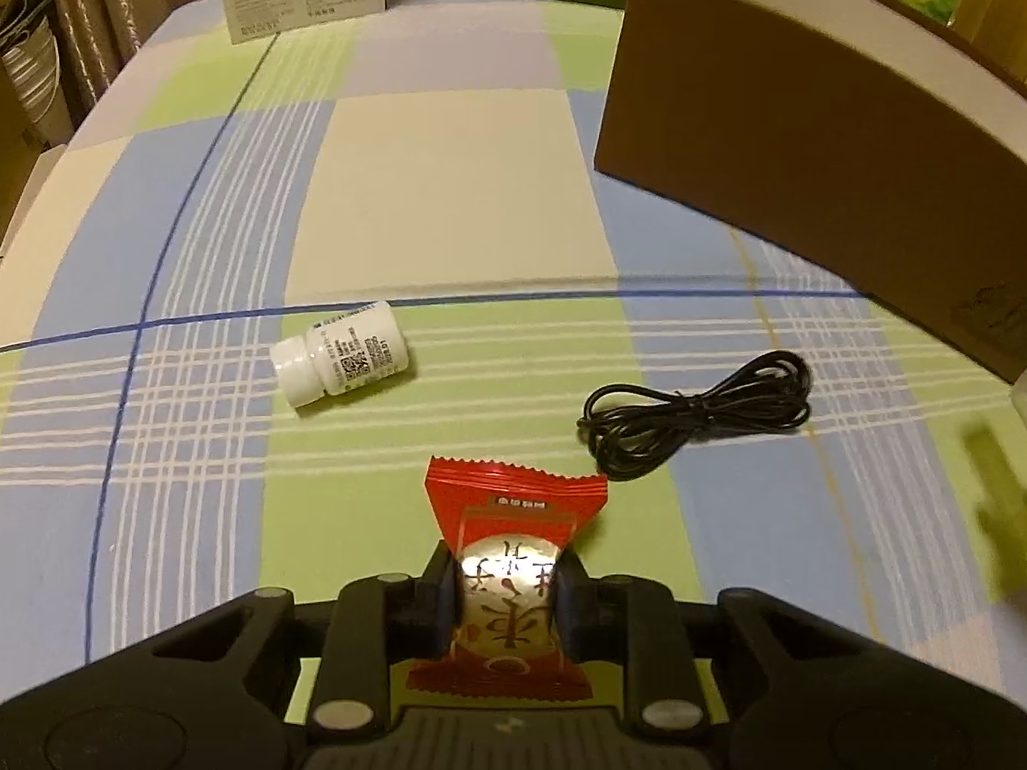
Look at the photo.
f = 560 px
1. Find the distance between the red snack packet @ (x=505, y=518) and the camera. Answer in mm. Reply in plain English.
The red snack packet @ (x=505, y=518) is at a depth of 142 mm.
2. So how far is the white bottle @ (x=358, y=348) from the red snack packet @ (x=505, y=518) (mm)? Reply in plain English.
The Euclidean distance from the white bottle @ (x=358, y=348) to the red snack packet @ (x=505, y=518) measures 86 mm.
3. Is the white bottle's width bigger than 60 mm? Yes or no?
no
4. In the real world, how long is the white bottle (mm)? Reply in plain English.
Tip to tip, the white bottle measures about 47 mm.
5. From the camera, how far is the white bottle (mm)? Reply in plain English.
The white bottle has a depth from the camera of 190 mm.
